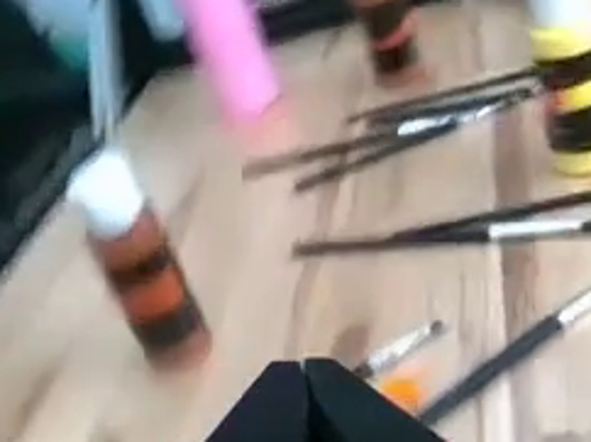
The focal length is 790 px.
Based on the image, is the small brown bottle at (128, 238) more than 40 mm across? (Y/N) N
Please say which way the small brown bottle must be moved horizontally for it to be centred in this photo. right
